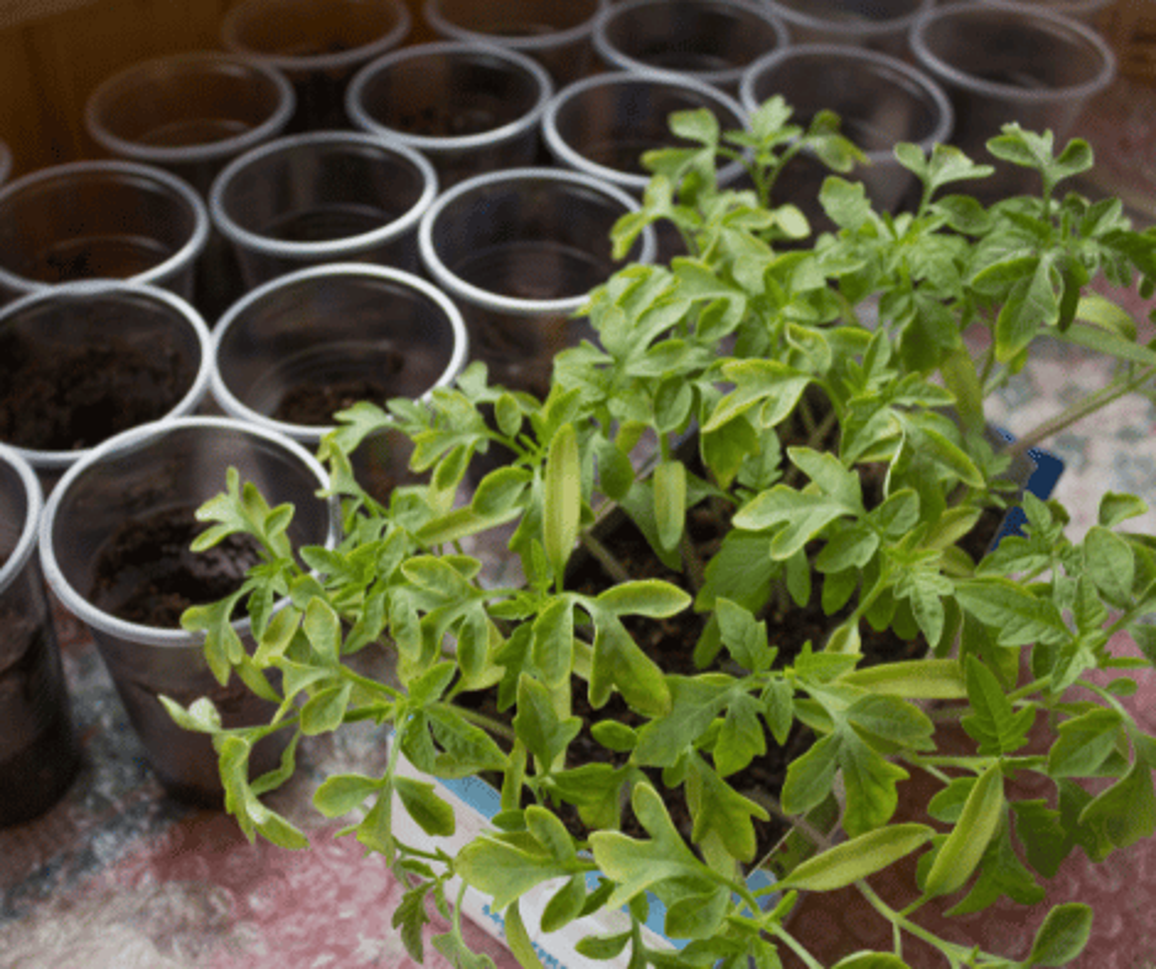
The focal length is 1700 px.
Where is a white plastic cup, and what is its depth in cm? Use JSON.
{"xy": [323, 202], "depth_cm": 58.9}
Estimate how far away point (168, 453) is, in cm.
46.6
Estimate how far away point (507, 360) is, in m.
0.53
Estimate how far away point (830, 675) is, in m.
0.35
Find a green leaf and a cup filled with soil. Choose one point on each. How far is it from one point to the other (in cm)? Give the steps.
Green leaf: pixel (562, 500), depth: about 34.9 cm
Cup filled with soil: pixel (158, 571), depth: about 47.8 cm
Offset in the image plane: about 11.6 cm
Depth offset = 47.8 - 34.9 = 12.9 cm
Total distance = sqrt(offset in the image plane^2 + depth offset^2) = sqrt(11.6^2 + 12.9^2) = 17.3 cm
